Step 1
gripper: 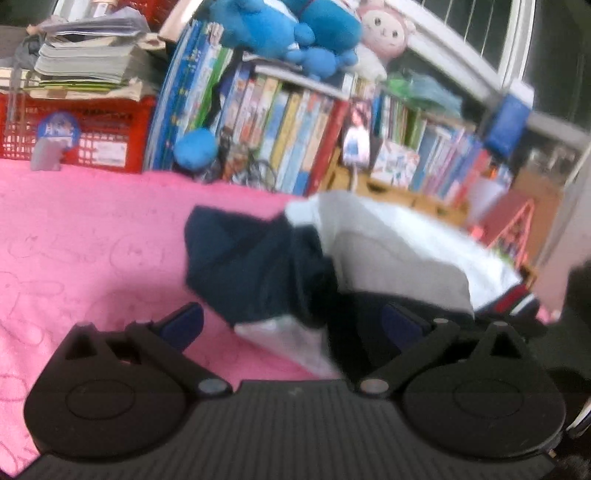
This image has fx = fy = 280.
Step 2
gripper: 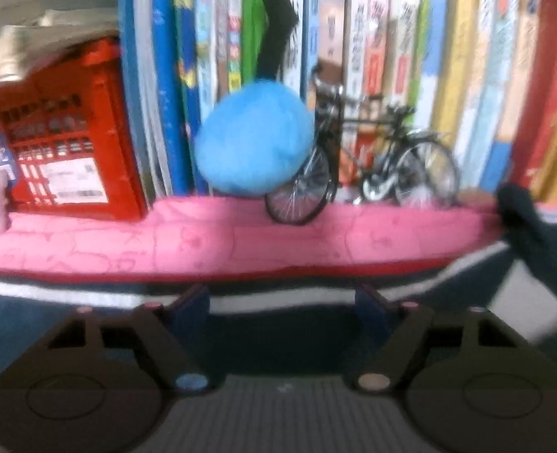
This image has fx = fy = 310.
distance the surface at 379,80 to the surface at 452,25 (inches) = 3.6
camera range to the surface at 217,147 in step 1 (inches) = 17.4
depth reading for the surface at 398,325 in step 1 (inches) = 4.4
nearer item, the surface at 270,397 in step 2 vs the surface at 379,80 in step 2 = surface at 270,397 in step 2
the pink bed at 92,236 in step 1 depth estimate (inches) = 9.4
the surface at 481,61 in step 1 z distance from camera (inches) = 24.7
